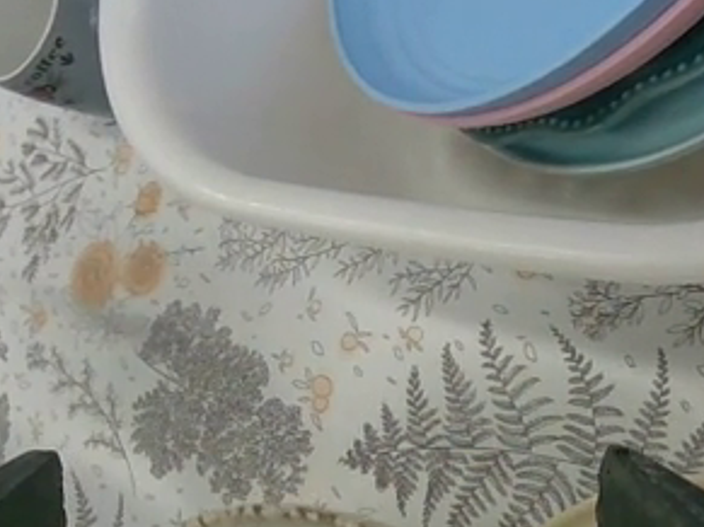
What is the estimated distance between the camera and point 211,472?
1.478 ft

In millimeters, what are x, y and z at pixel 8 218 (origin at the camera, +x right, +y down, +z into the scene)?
(-216, -27, 597)

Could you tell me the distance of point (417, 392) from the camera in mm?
394

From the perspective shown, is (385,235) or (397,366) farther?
(397,366)

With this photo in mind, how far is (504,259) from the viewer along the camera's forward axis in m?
0.221

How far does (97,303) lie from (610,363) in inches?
11.72

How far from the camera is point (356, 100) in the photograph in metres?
0.394

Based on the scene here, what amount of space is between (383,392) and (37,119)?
12.73 inches

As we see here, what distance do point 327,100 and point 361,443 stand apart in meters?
0.144

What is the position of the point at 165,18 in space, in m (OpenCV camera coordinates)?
(-0.062, -0.082, 0.325)

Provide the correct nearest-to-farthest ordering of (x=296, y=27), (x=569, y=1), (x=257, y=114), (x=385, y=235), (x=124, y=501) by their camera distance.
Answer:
(x=385, y=235)
(x=569, y=1)
(x=257, y=114)
(x=296, y=27)
(x=124, y=501)

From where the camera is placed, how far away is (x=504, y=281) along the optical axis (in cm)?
38.3

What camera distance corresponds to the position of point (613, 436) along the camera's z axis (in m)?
0.342

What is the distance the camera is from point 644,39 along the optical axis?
0.834 ft

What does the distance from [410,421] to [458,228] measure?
0.587ft

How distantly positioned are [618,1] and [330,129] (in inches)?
5.05

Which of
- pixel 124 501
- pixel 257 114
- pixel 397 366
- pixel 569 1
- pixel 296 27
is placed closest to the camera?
pixel 569 1

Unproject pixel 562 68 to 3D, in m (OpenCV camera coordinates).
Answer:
(0.056, -0.051, 0.259)

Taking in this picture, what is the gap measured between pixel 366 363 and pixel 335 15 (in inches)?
5.72

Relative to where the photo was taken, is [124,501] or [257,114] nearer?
[257,114]

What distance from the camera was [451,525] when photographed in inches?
14.60

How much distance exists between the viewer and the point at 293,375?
43.5 cm
